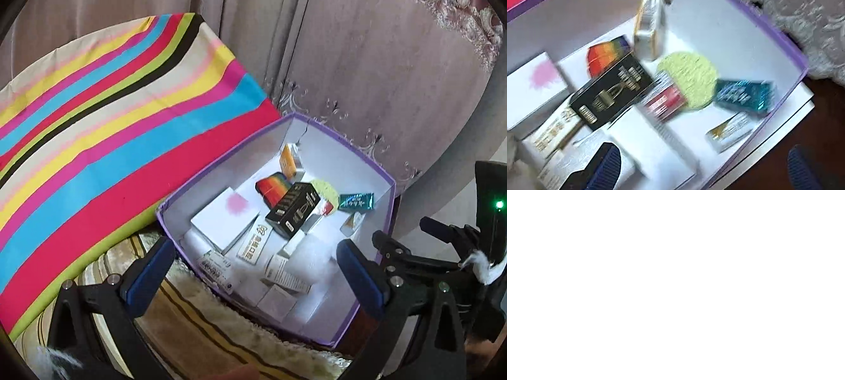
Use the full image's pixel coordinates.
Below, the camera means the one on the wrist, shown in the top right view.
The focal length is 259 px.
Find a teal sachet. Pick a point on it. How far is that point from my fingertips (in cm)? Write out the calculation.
Where the fingertips would meet: pixel (704, 147), depth: about 12.9 cm
Teal sachet: pixel (745, 97), depth: about 26.8 cm
Forward = object depth - fingertip depth = 26.8 - 12.9 = 13.9 cm
Right of the fingertips: about 4.5 cm
Down from the fingertips: about -1.4 cm
Straight-line distance = sqrt(forward^2 + right^2 + down^2) = sqrt(13.9^2 + 4.5^2 + (-1.4)^2) = 14.7 cm
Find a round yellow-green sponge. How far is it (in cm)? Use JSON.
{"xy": [689, 78], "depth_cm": 31.0}
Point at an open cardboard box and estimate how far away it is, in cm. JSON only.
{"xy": [741, 8], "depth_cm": 25.8}
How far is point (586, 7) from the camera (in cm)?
28.2
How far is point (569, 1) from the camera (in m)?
0.256
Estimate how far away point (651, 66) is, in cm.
32.5
